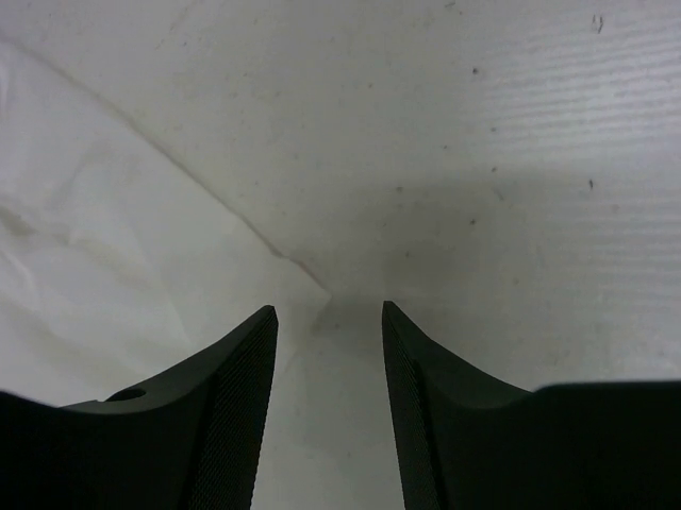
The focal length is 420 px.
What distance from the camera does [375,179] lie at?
0.494 feet

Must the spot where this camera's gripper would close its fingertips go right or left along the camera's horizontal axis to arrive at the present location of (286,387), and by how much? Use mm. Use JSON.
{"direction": "left", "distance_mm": 20}

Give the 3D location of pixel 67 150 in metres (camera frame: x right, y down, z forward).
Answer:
(-0.142, -0.056, 0.214)

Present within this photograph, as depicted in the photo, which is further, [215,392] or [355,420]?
[355,420]

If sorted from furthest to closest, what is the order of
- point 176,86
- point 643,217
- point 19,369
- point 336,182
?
point 19,369
point 176,86
point 336,182
point 643,217

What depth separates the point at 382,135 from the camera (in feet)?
0.48

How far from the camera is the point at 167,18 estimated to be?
0.17 metres

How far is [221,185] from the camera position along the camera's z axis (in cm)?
17.9

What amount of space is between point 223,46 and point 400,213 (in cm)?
9.8

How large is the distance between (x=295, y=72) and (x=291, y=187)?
4.3 centimetres

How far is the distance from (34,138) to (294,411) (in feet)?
0.66

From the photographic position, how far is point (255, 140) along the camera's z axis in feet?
0.55

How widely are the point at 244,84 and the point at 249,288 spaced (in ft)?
0.28

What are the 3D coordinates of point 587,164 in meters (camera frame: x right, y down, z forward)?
(0.073, -0.028, 0.123)

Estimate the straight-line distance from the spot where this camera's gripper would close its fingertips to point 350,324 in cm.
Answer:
2.0

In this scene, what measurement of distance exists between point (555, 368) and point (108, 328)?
219 mm

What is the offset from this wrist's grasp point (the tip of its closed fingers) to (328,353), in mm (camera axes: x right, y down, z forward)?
(-1, 20, 23)

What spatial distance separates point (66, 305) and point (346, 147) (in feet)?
0.64

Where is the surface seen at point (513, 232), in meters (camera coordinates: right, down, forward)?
(0.055, -0.009, 0.135)

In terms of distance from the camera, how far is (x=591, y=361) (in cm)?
13.3

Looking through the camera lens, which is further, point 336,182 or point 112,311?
point 112,311

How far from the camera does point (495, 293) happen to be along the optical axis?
14.1 centimetres

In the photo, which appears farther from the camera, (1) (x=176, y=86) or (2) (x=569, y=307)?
(1) (x=176, y=86)

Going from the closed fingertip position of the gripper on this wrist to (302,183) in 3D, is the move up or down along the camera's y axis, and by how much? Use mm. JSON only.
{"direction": "up", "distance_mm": 49}

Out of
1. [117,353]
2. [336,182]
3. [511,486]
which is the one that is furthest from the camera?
[117,353]

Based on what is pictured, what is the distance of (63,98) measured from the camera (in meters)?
0.21

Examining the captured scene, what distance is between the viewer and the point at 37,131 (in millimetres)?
221
